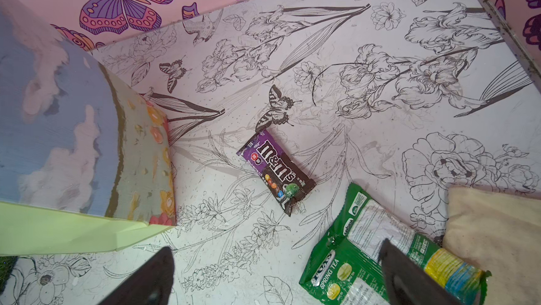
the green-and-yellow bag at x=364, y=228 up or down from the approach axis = down
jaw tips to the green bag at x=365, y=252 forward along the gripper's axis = 95 millimeters
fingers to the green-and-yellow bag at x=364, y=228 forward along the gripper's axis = 116 millimeters
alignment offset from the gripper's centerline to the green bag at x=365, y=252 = right 98 millimeters / down 121 millimeters
